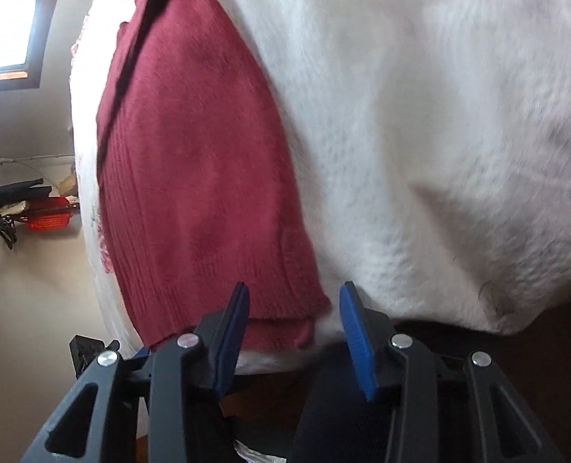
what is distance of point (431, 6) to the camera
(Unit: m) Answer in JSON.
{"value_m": 0.077}

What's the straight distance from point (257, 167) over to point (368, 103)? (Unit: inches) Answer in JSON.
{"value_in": 2.9}

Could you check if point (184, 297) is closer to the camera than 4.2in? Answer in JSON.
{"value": false}

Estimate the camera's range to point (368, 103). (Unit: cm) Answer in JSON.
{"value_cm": 10.0}

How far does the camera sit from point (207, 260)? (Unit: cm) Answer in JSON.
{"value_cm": 20.7}

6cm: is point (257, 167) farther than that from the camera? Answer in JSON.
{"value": true}

